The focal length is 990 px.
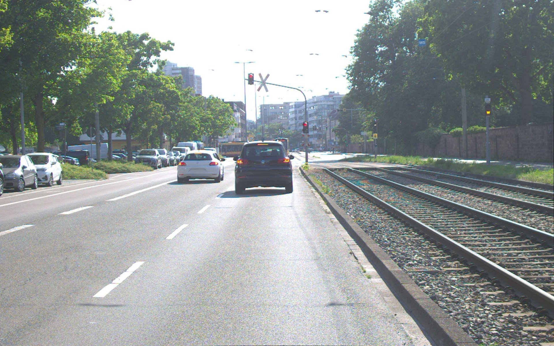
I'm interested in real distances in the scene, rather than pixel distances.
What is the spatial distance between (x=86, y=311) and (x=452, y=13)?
1881 inches

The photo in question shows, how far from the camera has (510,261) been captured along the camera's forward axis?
12223 millimetres

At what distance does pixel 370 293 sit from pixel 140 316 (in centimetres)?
242

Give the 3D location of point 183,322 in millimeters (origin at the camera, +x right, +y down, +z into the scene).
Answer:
(-756, 1265, 8205)

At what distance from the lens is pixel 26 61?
53.1 metres

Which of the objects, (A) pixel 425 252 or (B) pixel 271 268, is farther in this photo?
(A) pixel 425 252

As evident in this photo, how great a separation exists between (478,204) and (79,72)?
36.1m

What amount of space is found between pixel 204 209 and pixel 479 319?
14.0 meters

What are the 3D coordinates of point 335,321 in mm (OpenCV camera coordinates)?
(505, 1269, 8296)

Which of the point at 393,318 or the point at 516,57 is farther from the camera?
the point at 516,57

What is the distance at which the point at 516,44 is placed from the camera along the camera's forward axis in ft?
183

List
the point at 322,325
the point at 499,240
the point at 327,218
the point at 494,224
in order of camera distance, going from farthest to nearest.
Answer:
the point at 327,218 → the point at 494,224 → the point at 499,240 → the point at 322,325

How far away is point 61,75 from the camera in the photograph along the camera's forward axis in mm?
55607

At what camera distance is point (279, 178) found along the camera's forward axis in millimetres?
30369

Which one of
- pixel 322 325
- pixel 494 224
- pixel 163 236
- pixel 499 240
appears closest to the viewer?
pixel 322 325

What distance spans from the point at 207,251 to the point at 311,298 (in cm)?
417

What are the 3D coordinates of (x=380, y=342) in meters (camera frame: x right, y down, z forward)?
(0.78, 1.27, 7.31)

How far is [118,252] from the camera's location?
13.5m

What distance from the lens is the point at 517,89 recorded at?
6028 centimetres

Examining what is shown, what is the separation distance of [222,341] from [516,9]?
58.3 meters

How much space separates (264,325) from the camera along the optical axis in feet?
26.5

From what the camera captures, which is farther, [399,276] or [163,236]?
[163,236]

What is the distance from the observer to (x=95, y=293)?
9.82 meters
